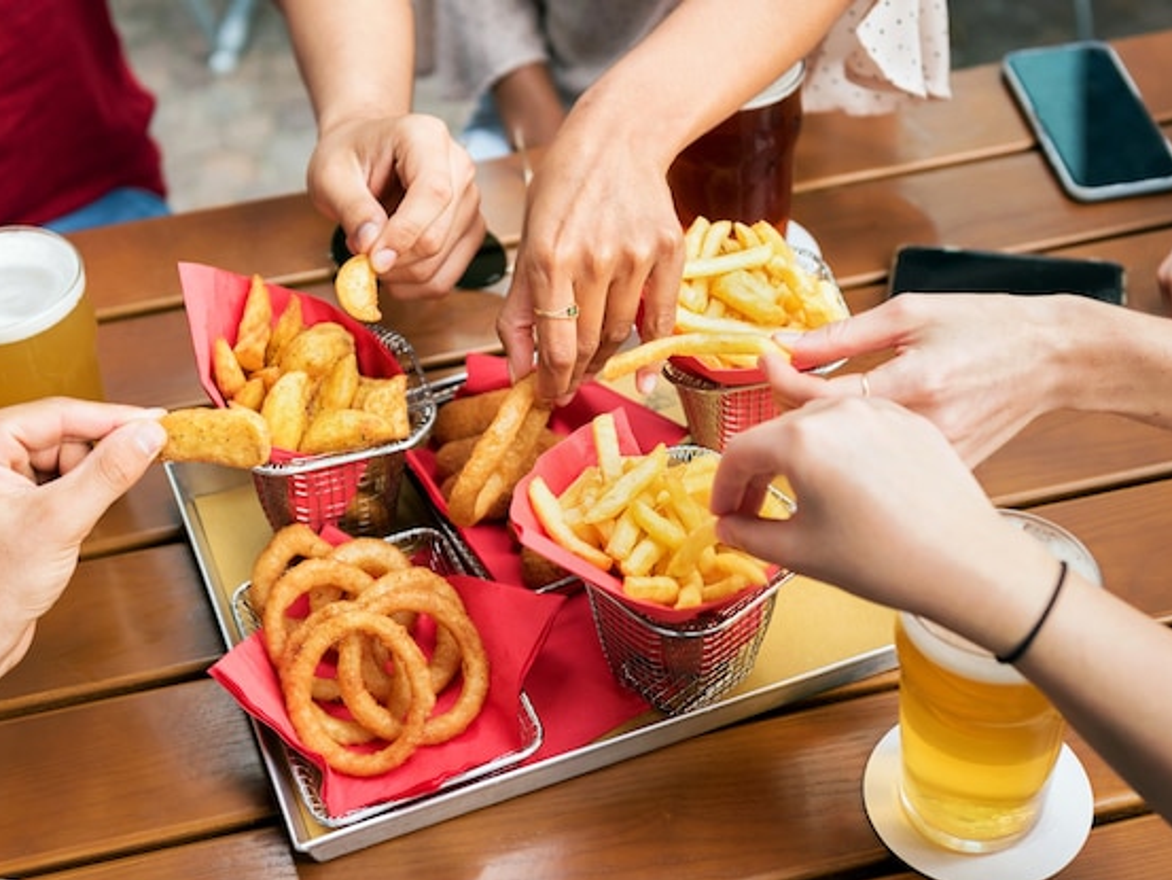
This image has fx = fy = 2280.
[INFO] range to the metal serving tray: 44.7 inches
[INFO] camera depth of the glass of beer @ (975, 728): 39.5 inches
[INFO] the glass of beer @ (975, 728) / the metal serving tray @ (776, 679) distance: 6.0 inches
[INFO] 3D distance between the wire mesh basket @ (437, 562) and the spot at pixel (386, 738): 5.5 inches
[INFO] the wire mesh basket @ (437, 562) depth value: 47.9 inches
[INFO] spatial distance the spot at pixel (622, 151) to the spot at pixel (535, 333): 4.5 inches
